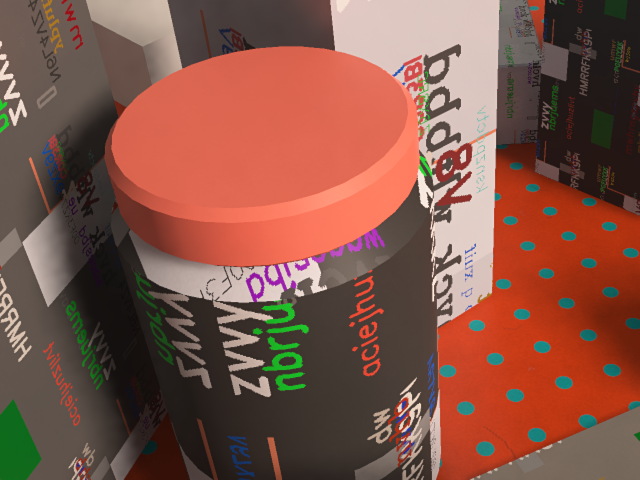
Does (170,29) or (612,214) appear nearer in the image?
(612,214)

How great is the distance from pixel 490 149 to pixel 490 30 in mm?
41

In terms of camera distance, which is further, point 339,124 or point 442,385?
point 442,385

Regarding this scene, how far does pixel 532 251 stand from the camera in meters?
0.34

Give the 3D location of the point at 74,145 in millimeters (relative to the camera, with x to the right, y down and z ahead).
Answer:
(-61, -23, 228)

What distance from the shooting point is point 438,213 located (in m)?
0.28

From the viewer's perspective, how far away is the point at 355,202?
18.0 centimetres

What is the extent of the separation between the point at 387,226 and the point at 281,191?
27 millimetres

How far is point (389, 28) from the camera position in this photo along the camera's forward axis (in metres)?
0.23

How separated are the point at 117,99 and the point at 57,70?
24.4cm

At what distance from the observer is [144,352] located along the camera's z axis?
27.6cm

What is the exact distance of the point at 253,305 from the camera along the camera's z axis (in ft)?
0.60

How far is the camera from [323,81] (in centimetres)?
20.9

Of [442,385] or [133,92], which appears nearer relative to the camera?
[442,385]

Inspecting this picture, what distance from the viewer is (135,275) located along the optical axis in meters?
0.20

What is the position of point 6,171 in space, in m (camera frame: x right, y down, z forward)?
(-0.070, -0.015, 0.206)

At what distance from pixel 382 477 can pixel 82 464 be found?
3.36 inches
